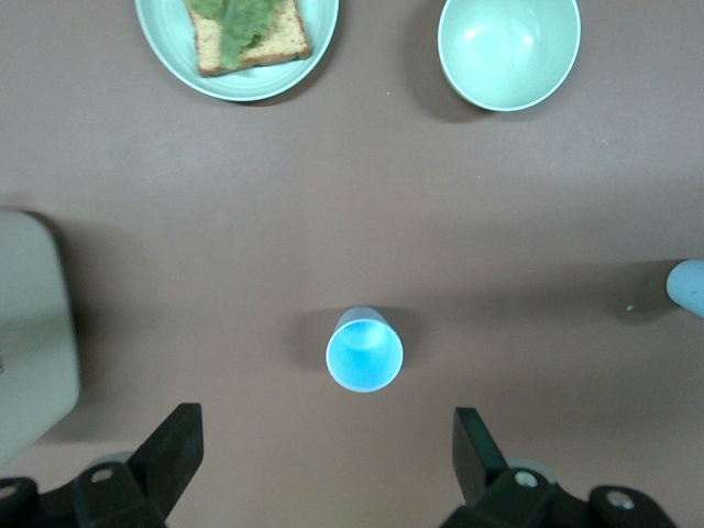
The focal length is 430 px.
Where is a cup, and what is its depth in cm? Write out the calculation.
Location: (685, 279)
Opposite edges: (685, 261), (685, 307)
Size in the image = 307 - 261 = 46 px
True size: about 5.3 cm
Depth = focal length * true size / size in the image = 430 * 5.3 / 46 = 49.5 cm
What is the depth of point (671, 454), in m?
0.551
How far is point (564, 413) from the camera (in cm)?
53.6
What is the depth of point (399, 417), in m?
0.533
